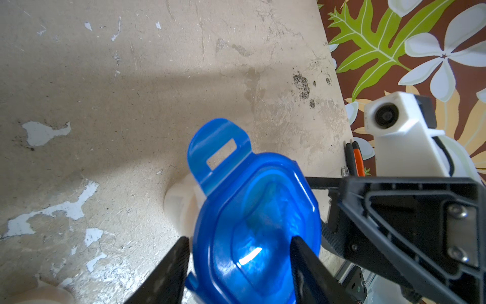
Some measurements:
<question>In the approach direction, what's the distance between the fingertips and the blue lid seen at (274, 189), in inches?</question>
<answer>0.6 inches</answer>
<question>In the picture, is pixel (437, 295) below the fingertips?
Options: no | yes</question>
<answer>yes</answer>
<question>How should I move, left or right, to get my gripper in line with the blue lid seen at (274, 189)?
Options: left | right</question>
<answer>right</answer>
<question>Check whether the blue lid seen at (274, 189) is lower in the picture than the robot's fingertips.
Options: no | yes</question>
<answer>no</answer>
